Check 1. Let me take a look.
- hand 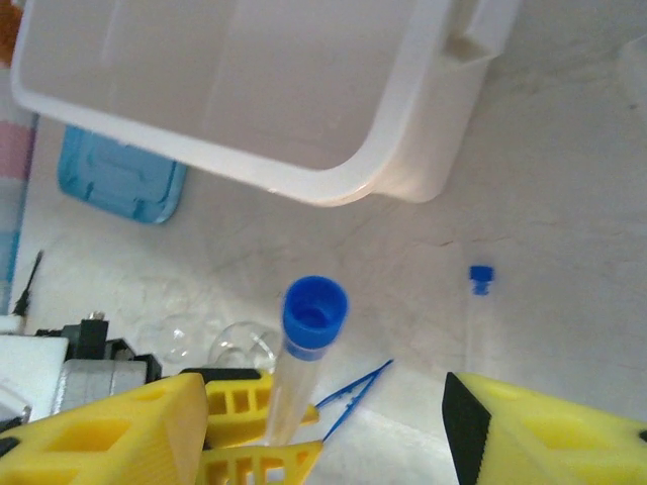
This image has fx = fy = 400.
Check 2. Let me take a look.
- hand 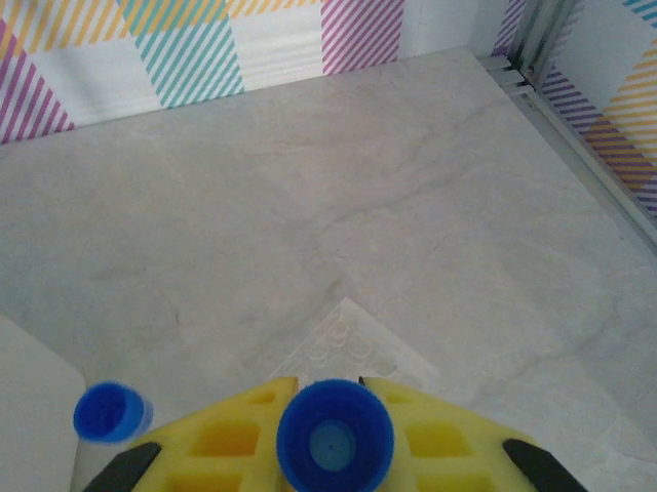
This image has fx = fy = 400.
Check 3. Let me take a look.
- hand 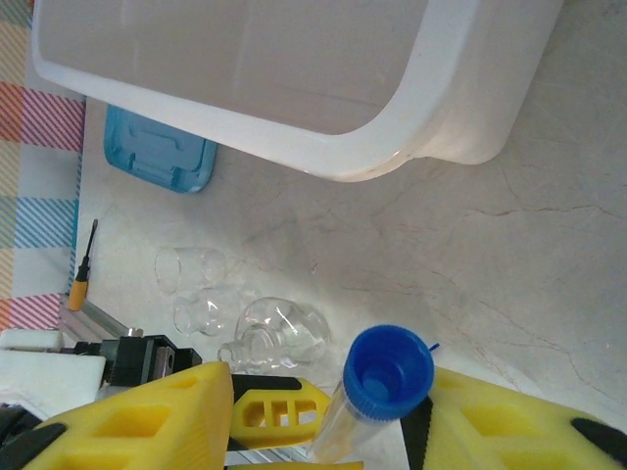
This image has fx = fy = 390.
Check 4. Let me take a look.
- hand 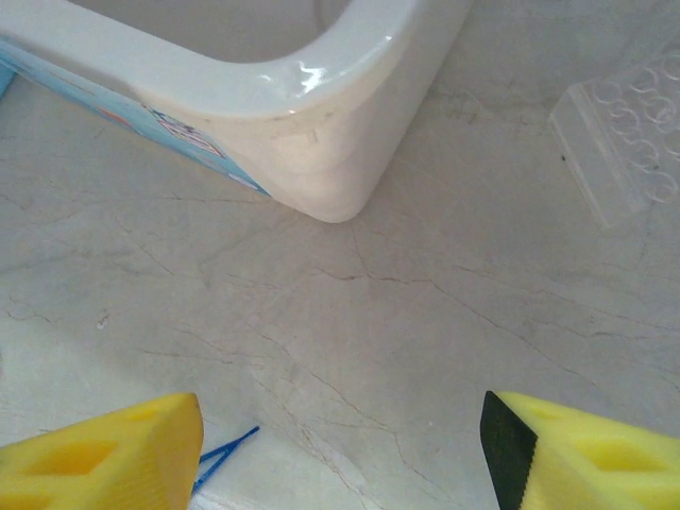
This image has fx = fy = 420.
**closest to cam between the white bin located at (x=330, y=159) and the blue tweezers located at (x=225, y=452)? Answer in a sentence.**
Pretty sure it's the white bin.

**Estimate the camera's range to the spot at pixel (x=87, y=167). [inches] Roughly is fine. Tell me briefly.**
Approximately 11 inches.

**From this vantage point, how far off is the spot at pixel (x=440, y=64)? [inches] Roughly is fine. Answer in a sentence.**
That's 10 inches.

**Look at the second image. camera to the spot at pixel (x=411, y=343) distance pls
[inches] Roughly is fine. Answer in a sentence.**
It's about 11 inches away.

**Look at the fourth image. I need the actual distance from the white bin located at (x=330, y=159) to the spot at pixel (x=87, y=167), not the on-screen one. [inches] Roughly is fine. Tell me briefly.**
Roughly 9 inches in a straight line.

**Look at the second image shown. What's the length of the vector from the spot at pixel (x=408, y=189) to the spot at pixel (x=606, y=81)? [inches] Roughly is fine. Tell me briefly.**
Approximately 10 inches.

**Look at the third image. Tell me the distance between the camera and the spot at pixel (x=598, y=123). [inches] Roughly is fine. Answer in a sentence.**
It's 8 inches away.

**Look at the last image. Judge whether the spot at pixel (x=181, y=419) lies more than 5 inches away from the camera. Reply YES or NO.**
NO

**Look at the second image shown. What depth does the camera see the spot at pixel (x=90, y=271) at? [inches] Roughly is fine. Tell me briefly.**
Roughly 13 inches.

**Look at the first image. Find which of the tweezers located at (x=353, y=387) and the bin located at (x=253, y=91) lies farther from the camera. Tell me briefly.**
The bin, by depth.

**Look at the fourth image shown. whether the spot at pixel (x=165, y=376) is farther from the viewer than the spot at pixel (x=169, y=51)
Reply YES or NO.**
YES

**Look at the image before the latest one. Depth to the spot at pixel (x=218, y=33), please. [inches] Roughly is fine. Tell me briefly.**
Close to 14 inches.

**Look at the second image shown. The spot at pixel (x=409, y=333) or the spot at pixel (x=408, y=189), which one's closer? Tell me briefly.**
The spot at pixel (x=409, y=333).

